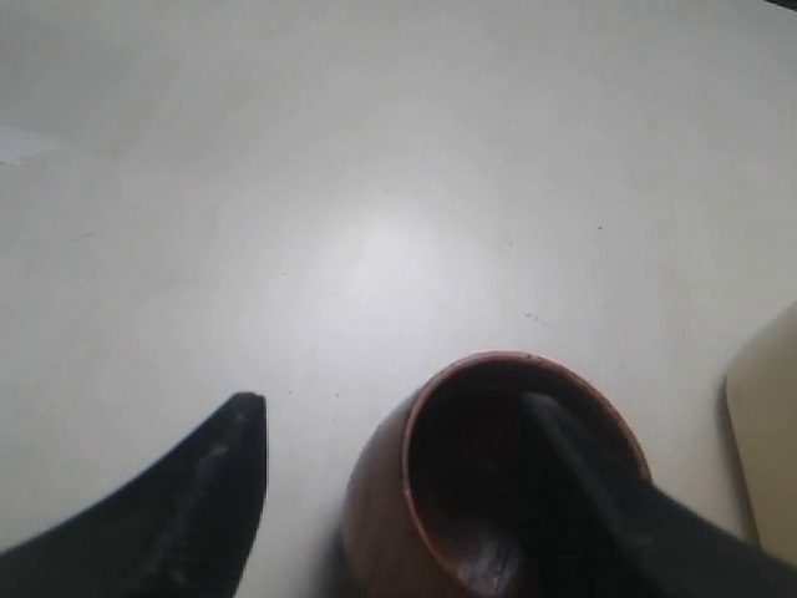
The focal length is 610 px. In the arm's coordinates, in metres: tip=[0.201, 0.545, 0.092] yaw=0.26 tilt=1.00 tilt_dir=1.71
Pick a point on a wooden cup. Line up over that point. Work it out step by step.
Wooden cup: at (387, 498)
Spot straight below the gripper: (354, 510)
Offset right in the picture ≈ 0.006 m
Offset up in the picture ≈ -0.001 m
Picture right, in the arm's axes = (cos(yaw), sin(yaw)) = (cos(0.26), sin(0.26)) = (0.966, 0.257)
Picture up, in the arm's axes = (-sin(yaw), cos(yaw)) = (-0.257, 0.966)
Move = offset right · picture right + offset up · picture up = 0.006 · (0.966, 0.257) + (-0.001) · (-0.257, 0.966) = (0.006, 0.001) m
Goal = tip + move = (0.201, 0.545) + (0.006, 0.001) = (0.207, 0.546) m
Length of the move = √(0.006² + 0.001²) = 0.006 m
Lined up to begin with (within 0.02 m)? 0.006 < 0.02, so yes
